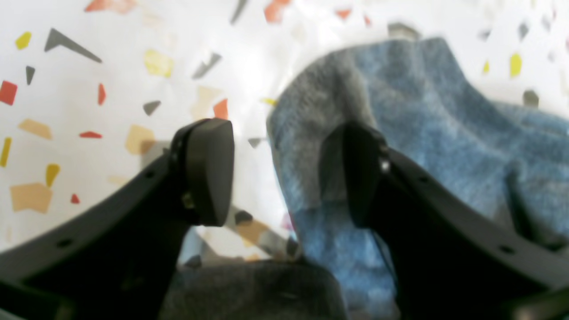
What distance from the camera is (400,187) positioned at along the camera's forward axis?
0.073m

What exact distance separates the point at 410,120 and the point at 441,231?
7.8 centimetres

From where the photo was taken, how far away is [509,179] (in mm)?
130

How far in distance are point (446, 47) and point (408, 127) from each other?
0.046m

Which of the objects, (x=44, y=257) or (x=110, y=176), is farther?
(x=110, y=176)

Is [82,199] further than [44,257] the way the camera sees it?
Yes

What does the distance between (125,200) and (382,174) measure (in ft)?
0.252

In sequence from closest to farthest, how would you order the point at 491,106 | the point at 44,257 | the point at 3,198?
the point at 44,257
the point at 3,198
the point at 491,106

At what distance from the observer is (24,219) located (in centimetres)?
10.0

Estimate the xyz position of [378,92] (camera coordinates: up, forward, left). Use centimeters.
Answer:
(3.4, 12.1, -4.7)

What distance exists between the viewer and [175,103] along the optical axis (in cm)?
10.8

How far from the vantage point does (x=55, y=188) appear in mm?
101

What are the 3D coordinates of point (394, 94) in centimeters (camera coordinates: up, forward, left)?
(3.3, 12.2, -5.5)

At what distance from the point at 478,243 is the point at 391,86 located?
0.297 ft

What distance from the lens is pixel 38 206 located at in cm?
10.1

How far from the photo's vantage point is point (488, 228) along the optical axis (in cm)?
5.5

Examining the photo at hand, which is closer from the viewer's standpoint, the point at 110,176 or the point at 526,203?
the point at 110,176

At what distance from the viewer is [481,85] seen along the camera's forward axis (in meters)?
0.128

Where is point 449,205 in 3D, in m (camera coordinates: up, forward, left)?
(-0.012, 0.063, -0.043)

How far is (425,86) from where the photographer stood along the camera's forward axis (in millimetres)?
124

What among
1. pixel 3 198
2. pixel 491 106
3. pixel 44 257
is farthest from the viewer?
pixel 491 106
